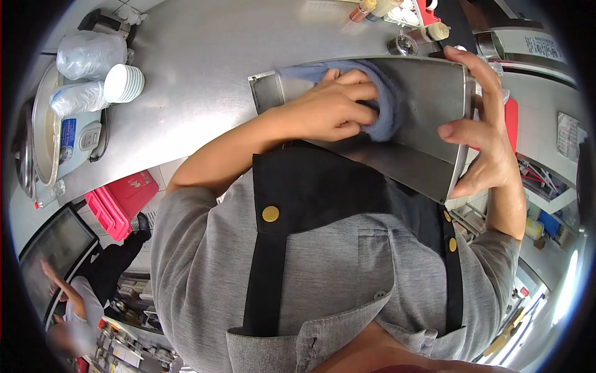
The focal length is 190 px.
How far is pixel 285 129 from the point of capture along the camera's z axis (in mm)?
246

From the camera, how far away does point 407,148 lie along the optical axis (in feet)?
0.890

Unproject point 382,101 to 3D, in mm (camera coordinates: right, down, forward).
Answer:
(95, -101, 197)

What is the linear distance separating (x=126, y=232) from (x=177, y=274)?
1.200 metres

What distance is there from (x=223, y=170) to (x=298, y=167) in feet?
0.389

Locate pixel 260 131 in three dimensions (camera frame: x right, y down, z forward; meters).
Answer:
(-0.058, -0.076, 0.254)

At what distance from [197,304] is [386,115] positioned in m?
0.275

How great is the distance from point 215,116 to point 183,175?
284 millimetres

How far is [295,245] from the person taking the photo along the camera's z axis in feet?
0.510

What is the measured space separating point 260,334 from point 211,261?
0.074 meters

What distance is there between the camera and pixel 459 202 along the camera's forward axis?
6.322 feet

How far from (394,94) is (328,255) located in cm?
21.0

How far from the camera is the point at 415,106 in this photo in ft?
0.661

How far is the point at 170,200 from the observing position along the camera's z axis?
0.720ft

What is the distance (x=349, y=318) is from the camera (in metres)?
0.104

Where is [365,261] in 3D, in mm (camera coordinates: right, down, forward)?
(51, 60, 139)

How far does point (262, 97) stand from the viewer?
436 mm

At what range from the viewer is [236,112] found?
1.541 feet
